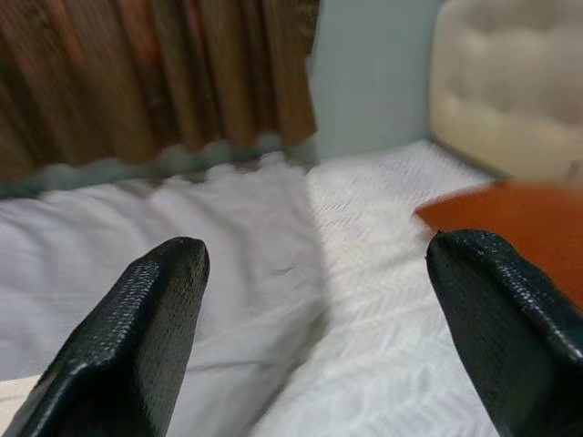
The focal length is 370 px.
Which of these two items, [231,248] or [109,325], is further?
[231,248]

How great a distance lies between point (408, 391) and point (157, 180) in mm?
870

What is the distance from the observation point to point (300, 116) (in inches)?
36.67

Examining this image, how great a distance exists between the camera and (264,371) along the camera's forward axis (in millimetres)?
424

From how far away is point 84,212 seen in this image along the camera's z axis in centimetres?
92.7

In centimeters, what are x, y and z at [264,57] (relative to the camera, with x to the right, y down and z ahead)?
(-7.9, -40.7, 91.5)

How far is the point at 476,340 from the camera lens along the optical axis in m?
0.078

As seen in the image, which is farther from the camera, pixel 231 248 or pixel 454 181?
pixel 454 181

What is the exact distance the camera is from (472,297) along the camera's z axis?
0.259 ft

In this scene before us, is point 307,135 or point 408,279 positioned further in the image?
point 307,135

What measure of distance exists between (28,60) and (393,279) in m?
0.970

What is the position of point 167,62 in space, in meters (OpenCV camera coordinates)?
(-0.305, -0.373, 0.859)

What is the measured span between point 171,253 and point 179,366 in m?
0.026

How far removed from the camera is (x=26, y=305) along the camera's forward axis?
2.069ft

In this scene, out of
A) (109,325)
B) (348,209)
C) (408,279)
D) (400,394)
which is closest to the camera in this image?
(109,325)

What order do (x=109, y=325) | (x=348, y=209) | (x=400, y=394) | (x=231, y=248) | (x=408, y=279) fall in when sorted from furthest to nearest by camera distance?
1. (x=348, y=209)
2. (x=231, y=248)
3. (x=408, y=279)
4. (x=400, y=394)
5. (x=109, y=325)

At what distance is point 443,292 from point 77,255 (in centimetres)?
83.3

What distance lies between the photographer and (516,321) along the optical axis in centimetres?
6.4

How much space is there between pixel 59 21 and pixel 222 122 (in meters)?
0.431

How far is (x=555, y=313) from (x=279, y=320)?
438mm

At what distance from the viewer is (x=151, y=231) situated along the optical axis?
0.805 m

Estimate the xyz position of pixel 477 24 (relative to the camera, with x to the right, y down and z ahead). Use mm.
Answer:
(406, -439, 809)

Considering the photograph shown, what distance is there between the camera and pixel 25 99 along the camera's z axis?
930 mm
